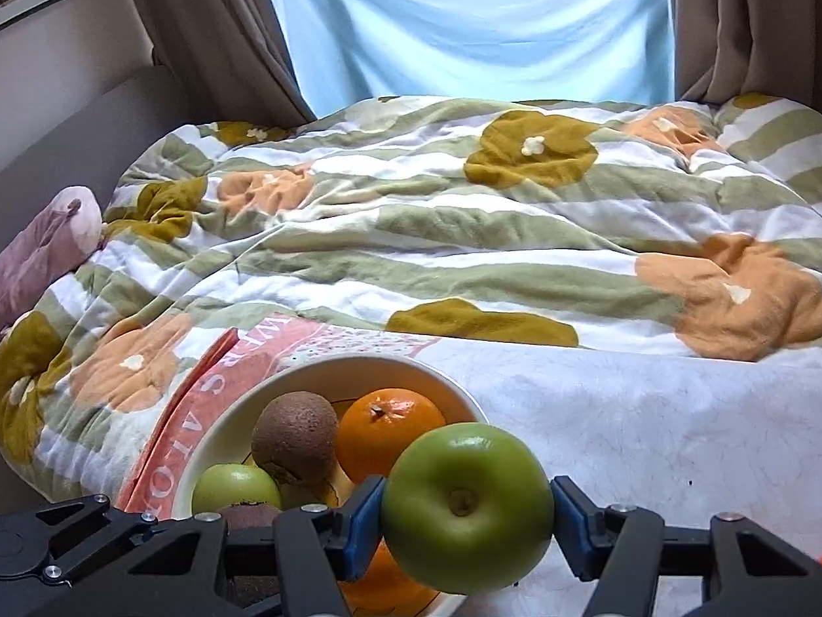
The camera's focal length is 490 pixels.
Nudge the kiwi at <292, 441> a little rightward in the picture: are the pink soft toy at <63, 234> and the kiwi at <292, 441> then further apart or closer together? further apart
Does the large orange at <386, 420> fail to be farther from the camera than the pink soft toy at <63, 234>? yes
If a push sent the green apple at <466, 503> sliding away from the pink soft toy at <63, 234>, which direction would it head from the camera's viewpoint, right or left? right
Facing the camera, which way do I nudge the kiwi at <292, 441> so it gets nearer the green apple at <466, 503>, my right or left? left
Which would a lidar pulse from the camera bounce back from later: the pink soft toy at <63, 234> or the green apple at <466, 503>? the pink soft toy
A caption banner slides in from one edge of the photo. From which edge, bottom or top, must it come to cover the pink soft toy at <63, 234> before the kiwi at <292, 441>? top
